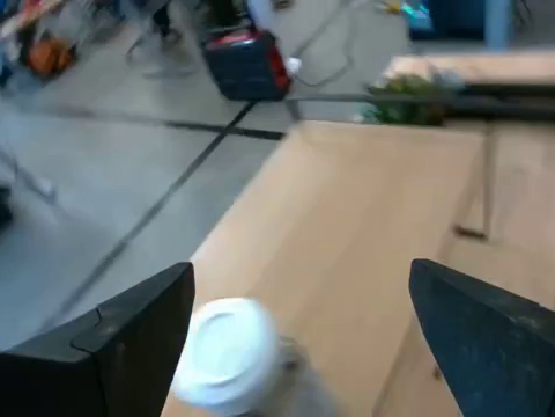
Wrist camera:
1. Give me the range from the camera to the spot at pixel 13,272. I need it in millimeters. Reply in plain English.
The spot at pixel 13,272 lies at roughly 2176 mm from the camera.
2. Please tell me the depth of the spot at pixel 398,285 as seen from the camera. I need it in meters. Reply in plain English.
The spot at pixel 398,285 lies at roughly 0.258 m from the camera.
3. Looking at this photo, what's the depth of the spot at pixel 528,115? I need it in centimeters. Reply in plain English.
The distance between the lens and the spot at pixel 528,115 is 51.8 cm.
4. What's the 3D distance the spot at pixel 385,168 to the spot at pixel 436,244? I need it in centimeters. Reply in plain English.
The straight-line distance between the spot at pixel 385,168 and the spot at pixel 436,244 is 9.5 cm.
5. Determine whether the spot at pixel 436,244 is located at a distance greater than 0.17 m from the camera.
Yes
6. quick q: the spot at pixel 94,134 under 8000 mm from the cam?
Yes
